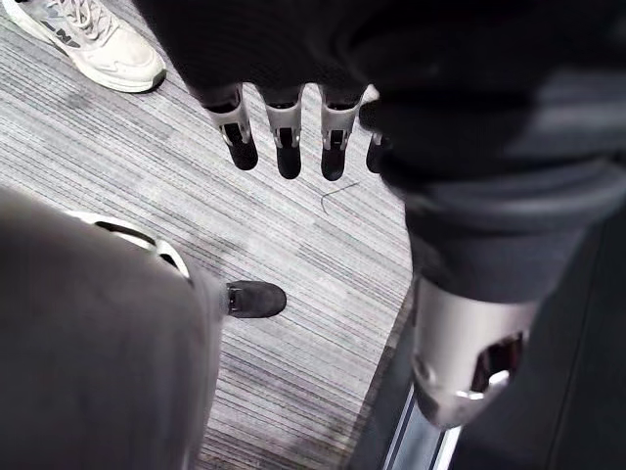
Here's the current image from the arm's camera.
Query: Can you tell if the spot at (343, 411) is closer to the camera than the spot at (53, 379)?
Options: Yes | No
Result: No
Query: At what distance from the camera does the spot at (311, 445) appear?
Options: 24 cm | 36 cm | 81 cm | 54 cm
Result: 54 cm
Query: Report the depth value at the spot at (151, 439).
Options: 8 cm | 5 cm | 22 cm | 13 cm
Result: 13 cm
Query: Give me the direct distance from the spot at (311, 445) to the spot at (117, 116).
Options: 68 cm | 131 cm
Result: 68 cm
Query: Tell me if the spot at (117, 116) is beyond 70 cm from the camera.
Options: No | Yes
Result: No
